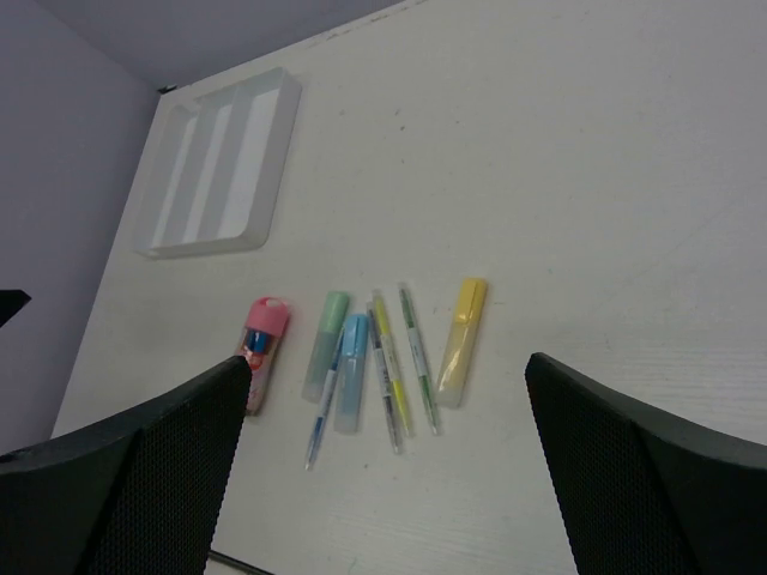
**Question:** Q: lateral offset of the green highlighter at pixel (337, 302) from the end effector's fingertips. I need it in centimeters. Use a full sentence.
**Answer:** The left/right displacement of the green highlighter at pixel (337, 302) relative to the tool tip is 5.9 cm to the left.

**Question:** how far is the green highlighter at pixel (337, 302) in front of gripper along the direction its pointing
I need it in centimeters. Use a full sentence.
**Answer:** The approach depth from the fingertips to the green highlighter at pixel (337, 302) is about 23.7 cm.

**Question:** To grab the yellow highlighter at pixel (467, 314), do I steer left or right? Use a full sentence.
**Answer:** With respect to the fingers, the yellow highlighter at pixel (467, 314) is located on the right.

**Question:** Relative to my gripper, is the pen at pixel (416, 346) on the left or the right? Use a full sentence.
**Answer:** To bring the tool in line with the pen at pixel (416, 346), nudge it right.

